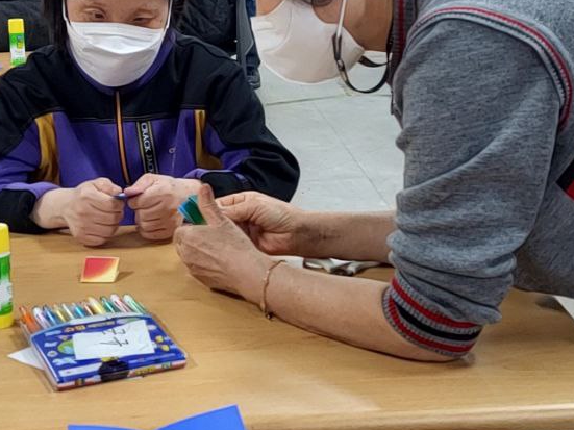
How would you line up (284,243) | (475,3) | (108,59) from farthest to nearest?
(108,59) → (284,243) → (475,3)

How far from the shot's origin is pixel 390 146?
15.2ft

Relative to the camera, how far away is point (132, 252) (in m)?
1.60

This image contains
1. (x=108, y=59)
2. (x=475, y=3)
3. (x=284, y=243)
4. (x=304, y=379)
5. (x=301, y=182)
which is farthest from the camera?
(x=301, y=182)

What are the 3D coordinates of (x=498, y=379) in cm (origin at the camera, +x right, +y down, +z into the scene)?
(23, 17, 120)

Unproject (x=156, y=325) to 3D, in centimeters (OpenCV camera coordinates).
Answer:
(-16, 13, 132)

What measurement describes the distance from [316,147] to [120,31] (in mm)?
2838

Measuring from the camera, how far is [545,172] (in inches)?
41.5

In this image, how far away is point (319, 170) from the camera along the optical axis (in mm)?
4301

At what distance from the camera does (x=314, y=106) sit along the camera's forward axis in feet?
17.4

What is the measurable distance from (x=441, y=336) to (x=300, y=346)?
18cm

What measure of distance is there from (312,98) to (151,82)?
3609 mm

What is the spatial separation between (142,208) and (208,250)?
0.25 metres

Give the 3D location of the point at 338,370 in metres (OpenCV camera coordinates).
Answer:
(0.05, 0.17, 1.21)

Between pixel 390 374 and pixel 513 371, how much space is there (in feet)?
0.45

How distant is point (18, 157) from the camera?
181cm

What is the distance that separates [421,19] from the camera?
1.05 meters

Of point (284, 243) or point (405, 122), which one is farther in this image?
point (284, 243)

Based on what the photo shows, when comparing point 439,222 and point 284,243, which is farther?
point 284,243

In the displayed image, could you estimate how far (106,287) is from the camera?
1.46 m

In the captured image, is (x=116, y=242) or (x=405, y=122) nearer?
(x=405, y=122)

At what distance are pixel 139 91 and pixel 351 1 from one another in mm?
806

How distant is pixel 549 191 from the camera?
1106mm
